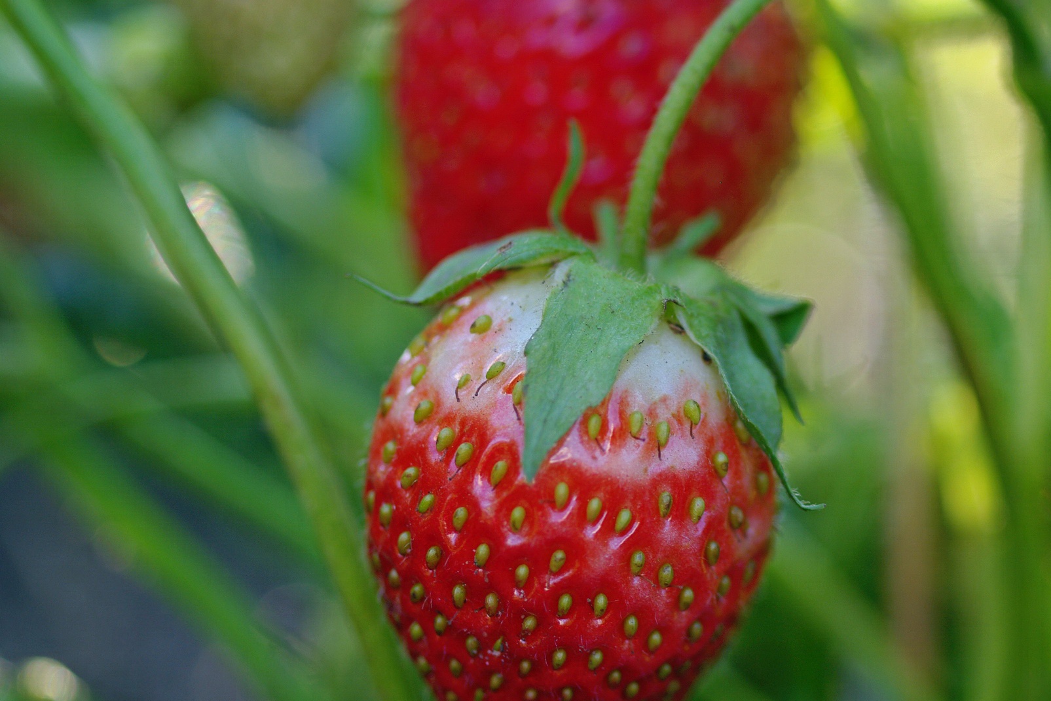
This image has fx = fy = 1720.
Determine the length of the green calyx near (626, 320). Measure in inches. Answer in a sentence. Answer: The maximum extent of the green calyx near (626, 320) is roughly 1.1 inches.
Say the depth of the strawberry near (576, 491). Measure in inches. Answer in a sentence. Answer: From the lens, the strawberry near (576, 491) is about 4.4 inches away.
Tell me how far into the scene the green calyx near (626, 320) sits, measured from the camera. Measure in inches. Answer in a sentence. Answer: Relative to the camera, the green calyx near (626, 320) sits at a depth of 4.3 inches.
